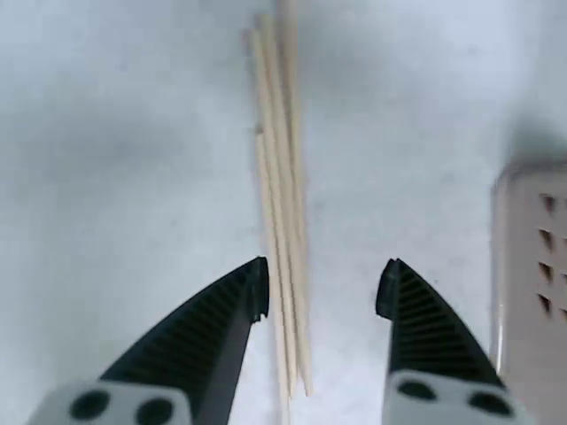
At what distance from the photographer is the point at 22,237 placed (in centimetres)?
19.5

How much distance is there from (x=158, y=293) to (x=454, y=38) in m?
0.201

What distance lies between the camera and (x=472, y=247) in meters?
0.223

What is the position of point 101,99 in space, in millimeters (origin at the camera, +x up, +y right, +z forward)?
(50, -82, 187)

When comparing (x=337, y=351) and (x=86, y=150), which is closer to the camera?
(x=86, y=150)

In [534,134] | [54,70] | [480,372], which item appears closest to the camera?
[480,372]

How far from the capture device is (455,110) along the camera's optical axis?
212 millimetres

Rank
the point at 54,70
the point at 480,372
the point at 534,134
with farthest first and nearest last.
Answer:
the point at 534,134 > the point at 54,70 > the point at 480,372

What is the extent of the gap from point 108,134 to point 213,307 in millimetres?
121

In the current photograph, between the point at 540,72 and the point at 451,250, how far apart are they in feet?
0.350

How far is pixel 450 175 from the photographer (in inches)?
8.48

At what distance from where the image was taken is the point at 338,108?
20.3 cm

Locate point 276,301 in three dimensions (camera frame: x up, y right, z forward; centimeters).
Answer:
(-5.1, -0.1, 21.7)

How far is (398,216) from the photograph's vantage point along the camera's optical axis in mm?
216

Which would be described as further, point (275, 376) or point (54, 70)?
point (275, 376)

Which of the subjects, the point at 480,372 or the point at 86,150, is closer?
the point at 480,372

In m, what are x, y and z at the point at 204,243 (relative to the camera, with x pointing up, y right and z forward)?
(-0.019, -0.038, 0.206)

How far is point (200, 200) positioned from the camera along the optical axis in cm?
20.2

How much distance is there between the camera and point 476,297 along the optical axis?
23.0cm

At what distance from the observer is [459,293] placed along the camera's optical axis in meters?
0.229

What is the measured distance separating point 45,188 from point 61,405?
0.481ft

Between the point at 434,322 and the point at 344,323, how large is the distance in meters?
0.133

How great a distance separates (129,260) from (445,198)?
0.552 feet
